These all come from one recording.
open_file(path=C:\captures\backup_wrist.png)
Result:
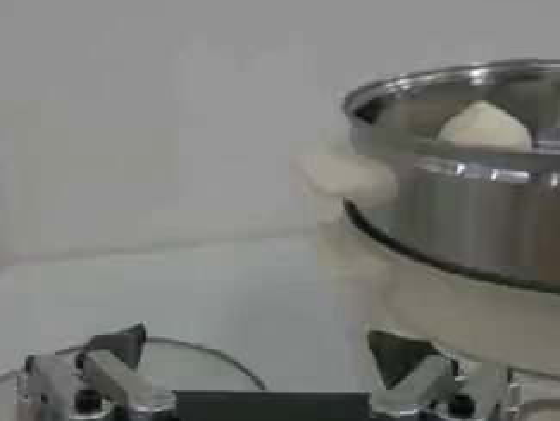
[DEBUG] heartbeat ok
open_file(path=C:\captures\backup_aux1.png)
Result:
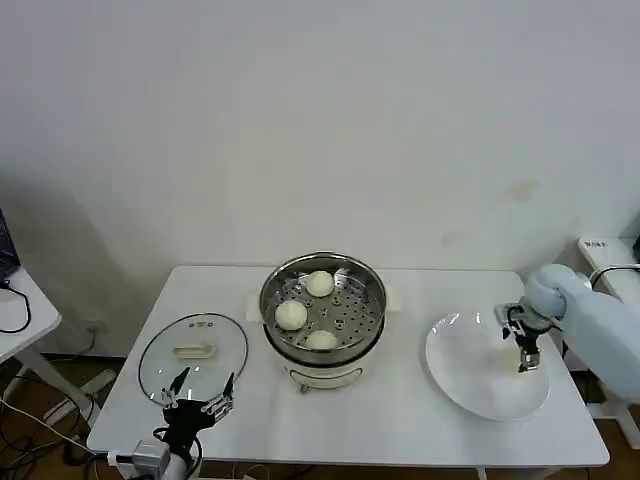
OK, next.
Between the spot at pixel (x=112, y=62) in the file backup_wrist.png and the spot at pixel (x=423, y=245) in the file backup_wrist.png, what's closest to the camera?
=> Closer: the spot at pixel (x=423, y=245) in the file backup_wrist.png
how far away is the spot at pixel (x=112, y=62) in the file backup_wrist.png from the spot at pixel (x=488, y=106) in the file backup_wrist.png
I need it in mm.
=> Roughly 410 millimeters in a straight line.
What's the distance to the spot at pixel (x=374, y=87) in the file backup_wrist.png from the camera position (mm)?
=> About 467 millimeters.
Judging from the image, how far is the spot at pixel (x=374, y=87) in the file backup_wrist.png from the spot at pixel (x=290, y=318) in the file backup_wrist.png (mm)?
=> Around 235 millimeters, point to point.
